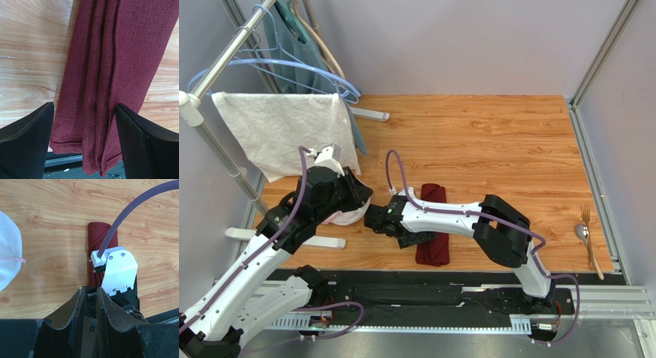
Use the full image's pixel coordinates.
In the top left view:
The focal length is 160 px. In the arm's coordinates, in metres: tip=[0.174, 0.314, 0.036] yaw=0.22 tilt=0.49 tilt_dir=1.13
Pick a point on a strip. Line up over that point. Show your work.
Strip: pixel (114, 56)
Going straight down, the gripper lands at: (81, 102)
Gap right in the picture ≈ 0.029 m
Gap up in the picture ≈ 0.045 m
Picture right, in the arm's axes = (cos(yaw), sin(yaw)) = (cos(0.22), sin(0.22)) = (0.976, 0.218)
Picture up, in the arm's axes = (-sin(yaw), cos(yaw)) = (-0.218, 0.976)
Move = gap right * picture right + gap up * picture up = 0.029 * (0.976, 0.218) + 0.045 * (-0.218, 0.976) = (0.018, 0.050) m
Target = tip + move = (0.174, 0.314) + (0.018, 0.050) = (0.192, 0.364) m
Distance to move = sqrt(0.018^2 + 0.050^2) = 0.053 m
Lined up already (within 0.02 m)? 0.053 >= 0.02, so no
